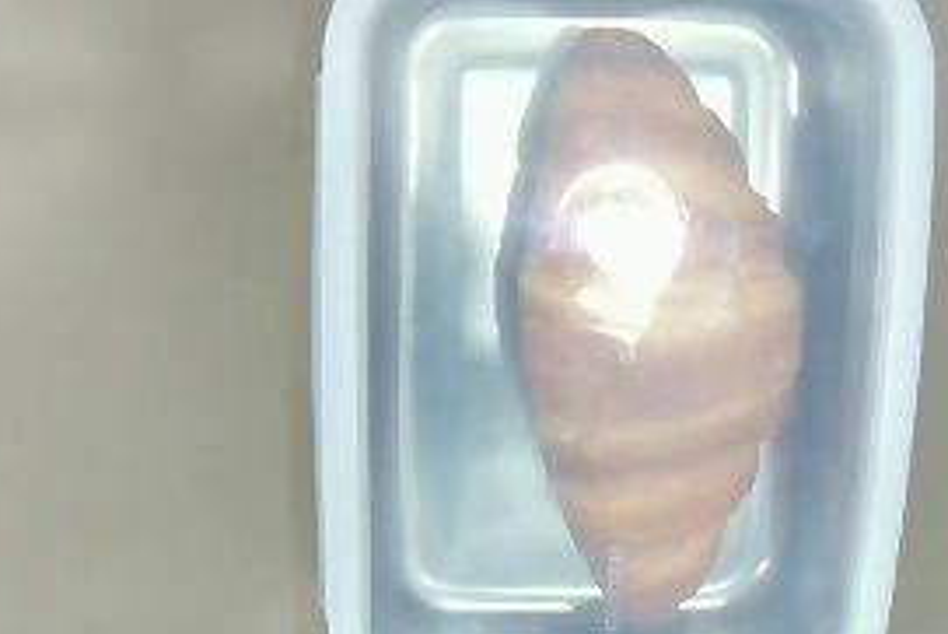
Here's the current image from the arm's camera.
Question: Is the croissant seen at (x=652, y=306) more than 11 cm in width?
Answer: No.

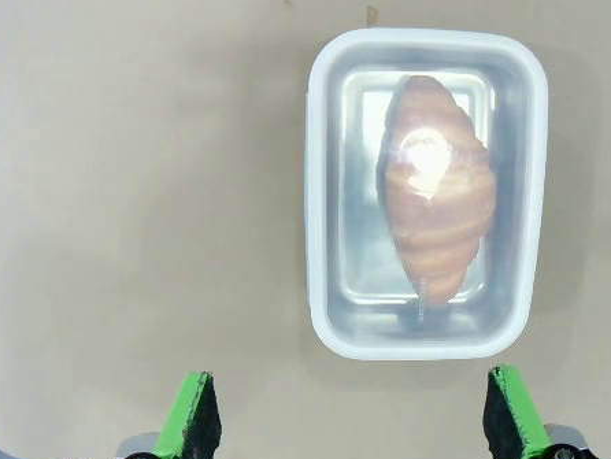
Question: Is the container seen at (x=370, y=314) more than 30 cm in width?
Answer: No.

